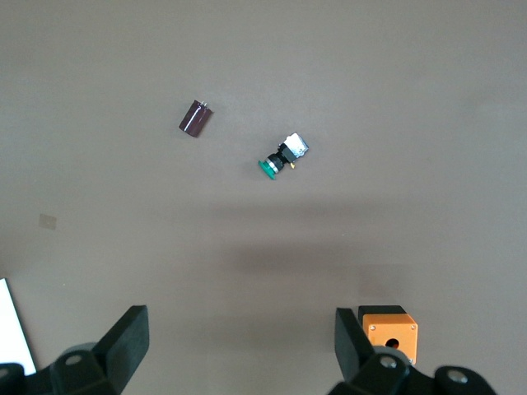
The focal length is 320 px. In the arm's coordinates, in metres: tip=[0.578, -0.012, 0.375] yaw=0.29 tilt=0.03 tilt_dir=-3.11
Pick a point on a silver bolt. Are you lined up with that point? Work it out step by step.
Silver bolt: at (454, 374)
Going straight down, the gripper lands at: (263, 210)
Offset right in the image ≈ 0.070 m
Offset up in the image ≈ 0.014 m, ignoring height (the point only appears below the landing spot because of the viewpoint)
Image right, in the arm's axes = (cos(yaw), sin(yaw)) = (cos(0.29), sin(0.29)) = (0.958, 0.286)
Image up, in the arm's axes = (-sin(yaw), cos(yaw)) = (-0.286, 0.958)
Move = offset right · image right + offset up · image up = 0.070 · (0.958, 0.286) + 0.014 · (-0.286, 0.958) = (0.063, 0.033) m
Goal = tip + move = (0.578, -0.012) + (0.063, 0.033) = (0.641, 0.021) m
Distance to move = √(0.063² + 0.033²) = 0.071 m
Lined up (within 0.02 m)? 0.071 ≥ 0.02, so no
